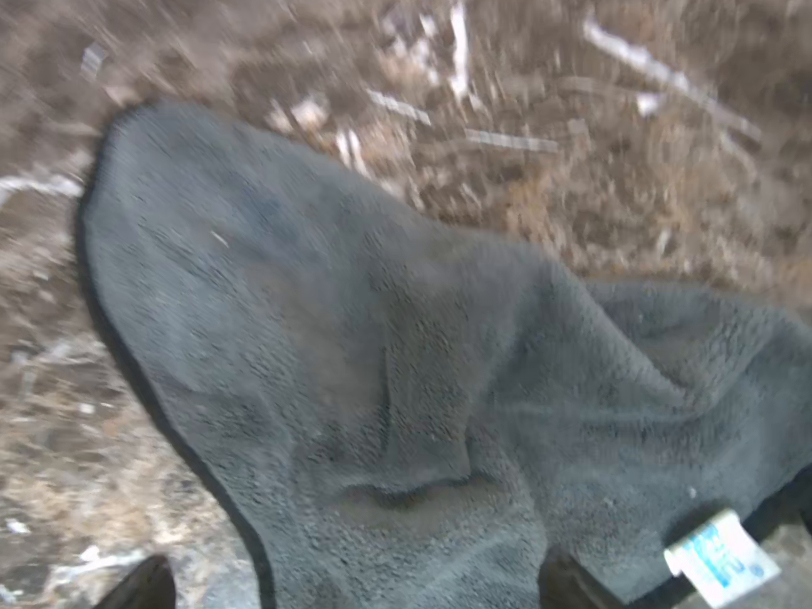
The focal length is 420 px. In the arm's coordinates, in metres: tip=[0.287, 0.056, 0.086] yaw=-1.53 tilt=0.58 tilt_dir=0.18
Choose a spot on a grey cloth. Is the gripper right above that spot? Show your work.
Grey cloth: pixel (376, 353)
Spot straight below the gripper: (371, 507)
Error right in the image ≈ 0.001 m
Error up in the image ≈ 0.051 m
Image right, in the arm's axes = (cos(yaw), sin(yaw)) = (cos(-1.53), sin(-1.53)) = (0.041, -0.999)
Image up, in the arm's axes = (-sin(yaw), cos(yaw)) = (0.999, 0.041)
Move = error right × image right + error up × image up = 0.001 × (0.041, -0.999) + 0.051 × (0.999, 0.041) = (0.051, 0.001) m
New position = tip + move = (0.287, 0.056) + (0.051, 0.001) = (0.338, 0.057) m
Length of the move = √(0.051² + 0.001²) = 0.051 m
Lined up (within 0.02 m)? 0.051 ≥ 0.02, so no
